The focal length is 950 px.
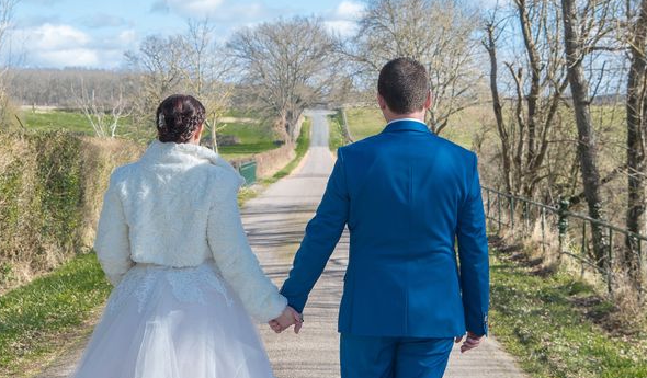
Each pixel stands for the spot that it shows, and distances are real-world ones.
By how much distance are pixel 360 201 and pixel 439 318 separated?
640mm

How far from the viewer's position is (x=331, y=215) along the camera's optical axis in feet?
14.5

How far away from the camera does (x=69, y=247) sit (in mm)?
16949

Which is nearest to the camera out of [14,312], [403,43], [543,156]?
[14,312]

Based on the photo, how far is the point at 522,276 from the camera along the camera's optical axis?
576 inches

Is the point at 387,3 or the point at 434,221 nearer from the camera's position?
the point at 434,221

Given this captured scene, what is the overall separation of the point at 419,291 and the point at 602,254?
10896 millimetres

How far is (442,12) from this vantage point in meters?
45.8

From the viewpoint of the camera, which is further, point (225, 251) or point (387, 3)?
point (387, 3)

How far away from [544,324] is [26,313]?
581 cm

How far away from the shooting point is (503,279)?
14.1 meters

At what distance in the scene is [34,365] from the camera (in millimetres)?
8406

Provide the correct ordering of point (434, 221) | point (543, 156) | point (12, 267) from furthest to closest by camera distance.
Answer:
point (543, 156) → point (12, 267) → point (434, 221)

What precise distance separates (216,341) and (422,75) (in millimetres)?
1577

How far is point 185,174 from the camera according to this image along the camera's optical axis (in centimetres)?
451

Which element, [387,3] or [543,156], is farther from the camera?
[387,3]

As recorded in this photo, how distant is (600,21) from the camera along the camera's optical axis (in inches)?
679

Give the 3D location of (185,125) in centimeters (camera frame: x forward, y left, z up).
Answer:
(456, 66, 31)

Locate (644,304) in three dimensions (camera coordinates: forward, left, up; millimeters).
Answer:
(11012, -3659, -1319)

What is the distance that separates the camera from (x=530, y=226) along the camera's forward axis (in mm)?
18367

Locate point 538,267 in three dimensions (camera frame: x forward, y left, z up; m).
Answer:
(15.49, -3.47, -1.28)

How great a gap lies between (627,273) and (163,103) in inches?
367

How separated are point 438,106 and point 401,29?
165 inches
